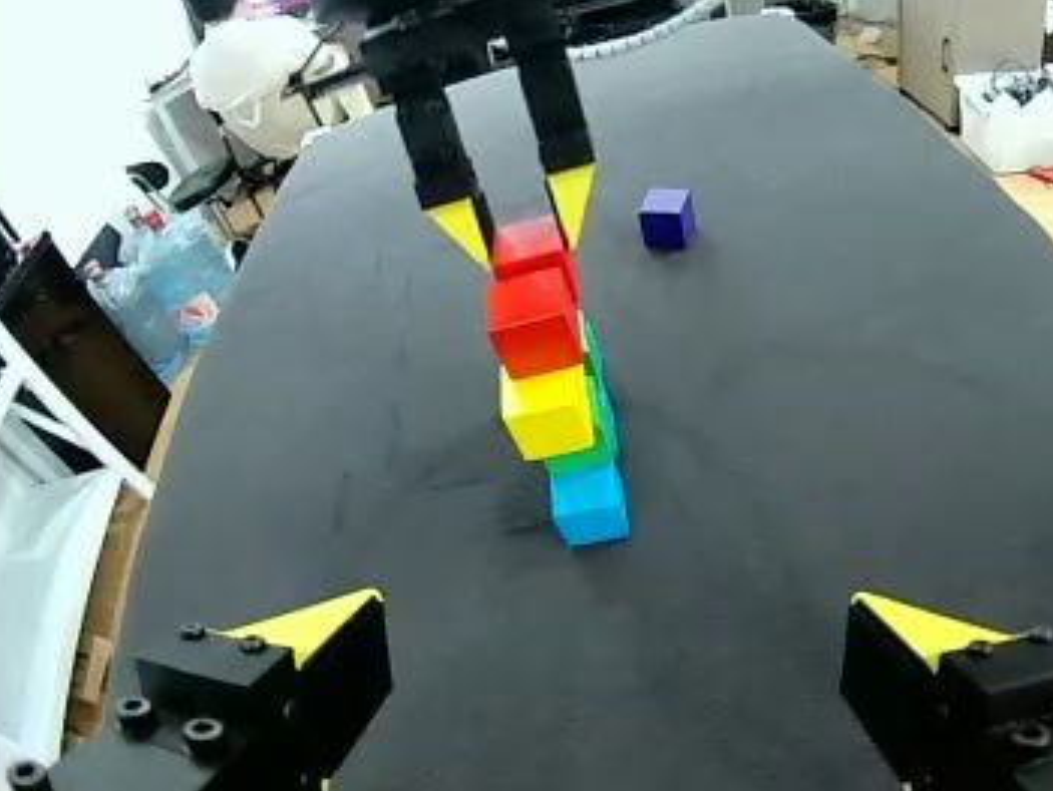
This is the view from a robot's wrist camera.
Prompt: If a scanner read this picture from top to bottom, which of the purple cube located at (666, 221) or the free blue cube located at (588, 494) would get scanned last?
a. the free blue cube
b. the purple cube
Response: a

Prompt: Pulled directly away from the camera, would the purple cube located at (666, 221) lead the way ahead of the free blue cube located at (588, 494)?
a. no
b. yes
Response: b

Prompt: If I tell someone to run a cable straight from the camera to one object, which needs more cable, the purple cube located at (666, 221) or the red cube located at (534, 305)?
a. the red cube
b. the purple cube
Response: b

